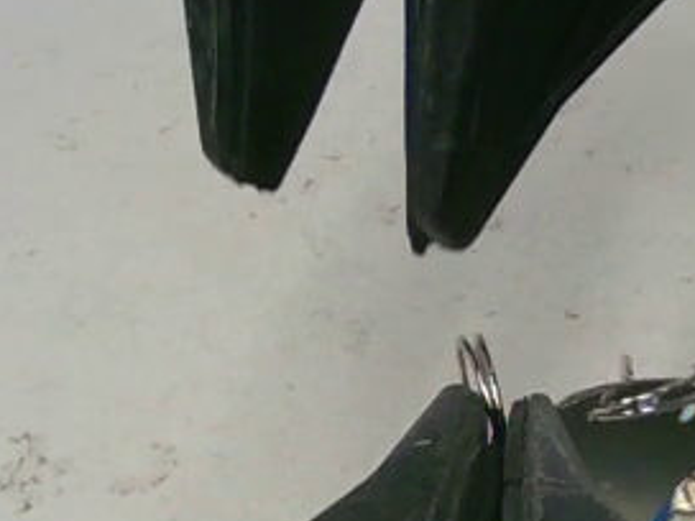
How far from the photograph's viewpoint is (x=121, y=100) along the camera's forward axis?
0.597 m

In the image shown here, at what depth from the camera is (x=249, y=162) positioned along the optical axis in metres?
0.171

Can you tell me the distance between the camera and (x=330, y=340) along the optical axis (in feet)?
1.403

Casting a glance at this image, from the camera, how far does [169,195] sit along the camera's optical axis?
52.4cm

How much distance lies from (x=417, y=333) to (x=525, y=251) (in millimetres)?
56

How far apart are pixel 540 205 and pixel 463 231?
307 mm

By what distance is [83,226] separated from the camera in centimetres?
52.2

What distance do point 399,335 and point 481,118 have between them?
27.7 cm

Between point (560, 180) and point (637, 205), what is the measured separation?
0.127ft

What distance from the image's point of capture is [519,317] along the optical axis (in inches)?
16.18

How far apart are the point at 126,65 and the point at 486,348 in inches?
12.11

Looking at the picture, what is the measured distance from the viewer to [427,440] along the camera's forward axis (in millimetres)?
119

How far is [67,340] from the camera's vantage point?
1.530 feet

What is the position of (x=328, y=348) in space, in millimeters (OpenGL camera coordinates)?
(-5, -33, -425)

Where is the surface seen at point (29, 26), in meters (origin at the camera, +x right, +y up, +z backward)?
(-0.179, 0.135, -0.682)

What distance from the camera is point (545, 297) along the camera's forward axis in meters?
0.415

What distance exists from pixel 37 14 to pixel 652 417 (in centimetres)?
47.8

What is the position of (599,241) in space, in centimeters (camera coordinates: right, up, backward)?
(10.0, 0.8, -43.0)
